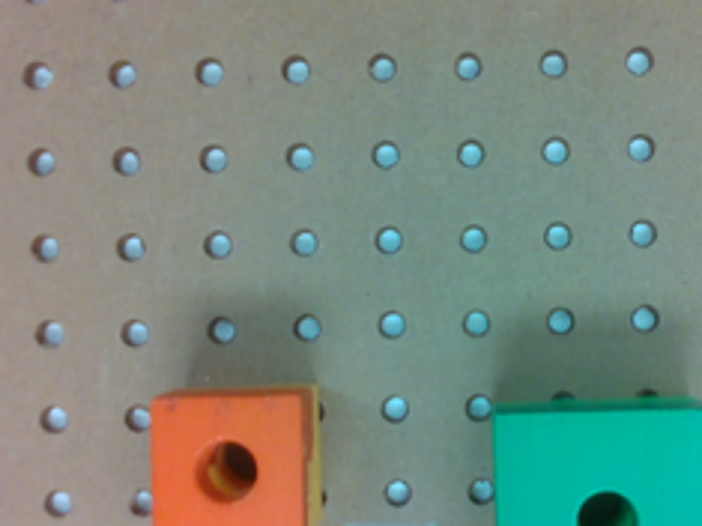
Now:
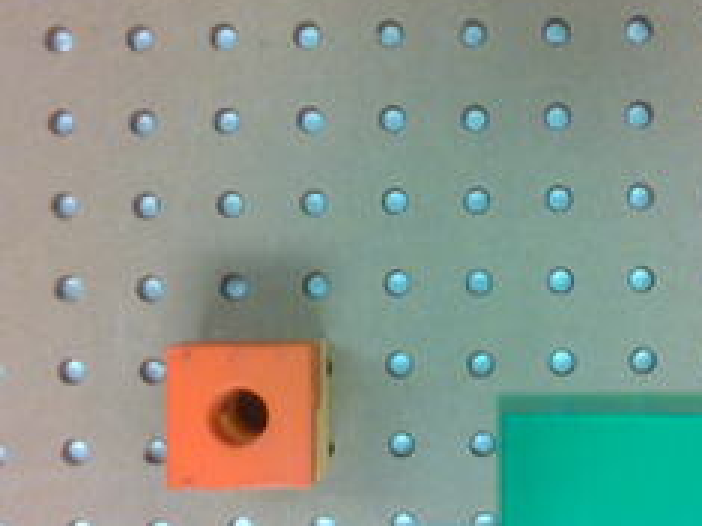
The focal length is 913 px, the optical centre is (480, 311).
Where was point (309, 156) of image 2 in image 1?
[299, 195]
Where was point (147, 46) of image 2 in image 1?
[130, 82]
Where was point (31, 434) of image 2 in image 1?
[12, 486]
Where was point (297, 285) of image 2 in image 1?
[288, 328]
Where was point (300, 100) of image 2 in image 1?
[289, 136]
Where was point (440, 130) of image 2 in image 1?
[435, 166]
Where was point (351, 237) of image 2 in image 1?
[343, 278]
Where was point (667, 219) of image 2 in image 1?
[671, 256]
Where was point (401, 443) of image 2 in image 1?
[397, 491]
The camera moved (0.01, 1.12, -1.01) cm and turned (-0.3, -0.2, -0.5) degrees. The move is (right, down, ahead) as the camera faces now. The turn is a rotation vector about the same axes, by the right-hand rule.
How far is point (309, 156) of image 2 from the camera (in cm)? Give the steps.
In image 1: (299, 195)
Lens distortion: small
With the camera's turn undone = (299, 195) rotated by (0.3, 0.2, 0.5) degrees = (303, 189)
Parallax in y = 189 − 156 = 33 px
Pixels from centre = 189 − 311 = -122 px
Depth = (focal length × move down − pixels from centre × move ahead) ÷ parallax = (913 × 1.12 − (-122) × (-1.01)) ÷ 33 = (1022.56 − 123.22) ÷ 33 = 899.34 ÷ 33 = 27.3 cm
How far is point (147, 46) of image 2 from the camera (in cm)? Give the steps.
In image 1: (130, 82)
Lens distortion: small
With the camera's turn undone = (130, 82) rotated by (0.3, 0.2, 0.5) degrees = (135, 74)
Parallax in y = 74 − 46 = 28 px
Pixels from centre = 74 − 311 = -237 px
Depth = (focal length × move down − pixels from centre × move ahead) ÷ parallax = (913 × 1.12 − (-237) × (-1.01)) ÷ 28 = (1022.56 − 239.37) ÷ 28 = 783.19 ÷ 28 = 28.0 cm
